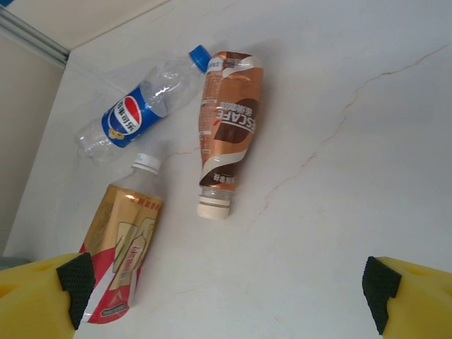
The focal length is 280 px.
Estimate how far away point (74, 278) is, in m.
0.084
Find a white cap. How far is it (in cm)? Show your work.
Location: (145, 162)
Opposite edges: (136, 159), (159, 167)
Apparent size = sqrt((159 - 136)**2 + (167 - 159)**2) = 24 px
True size ~ 2.8 cm
Depth = focal length * true size / apparent size = 280 * 2.8 / 24 = 32.7 cm
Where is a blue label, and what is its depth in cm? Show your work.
Location: (131, 116)
Opposite edges: (116, 103), (140, 133)
Apparent size = sqrt((140 - 116)**2 + (133 - 103)**2) = 38 px
True size ~ 5.0 cm
Depth = focal length * true size / apparent size = 280 * 5.0 / 38 = 36.8 cm
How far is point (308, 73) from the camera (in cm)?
28.7
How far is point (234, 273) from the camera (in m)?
0.265
